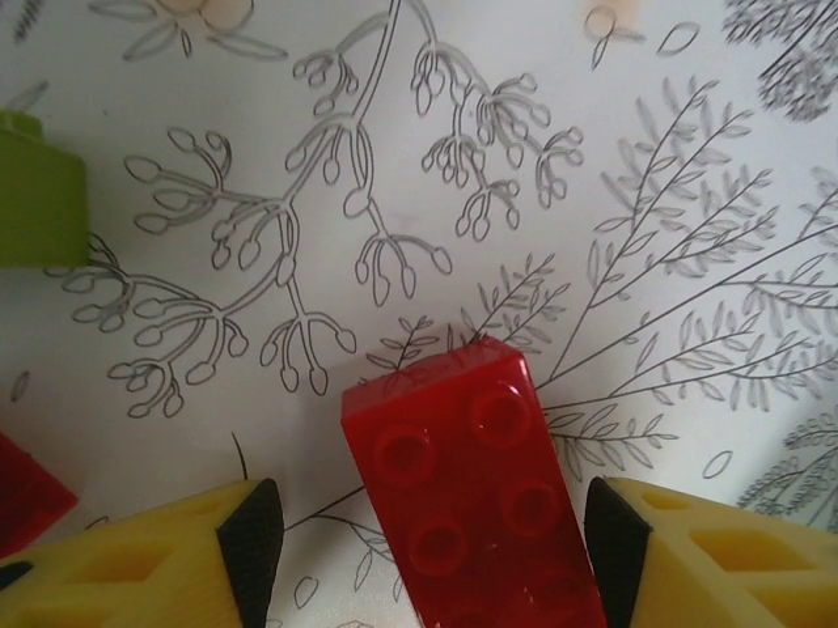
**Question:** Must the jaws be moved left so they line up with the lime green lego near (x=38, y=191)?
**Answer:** yes

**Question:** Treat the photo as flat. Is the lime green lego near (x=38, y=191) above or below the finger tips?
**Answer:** above

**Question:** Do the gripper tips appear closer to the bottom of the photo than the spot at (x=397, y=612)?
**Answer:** no

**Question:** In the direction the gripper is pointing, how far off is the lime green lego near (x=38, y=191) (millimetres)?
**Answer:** around 6 mm

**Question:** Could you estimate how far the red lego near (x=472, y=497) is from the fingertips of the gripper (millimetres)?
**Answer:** around 12 mm

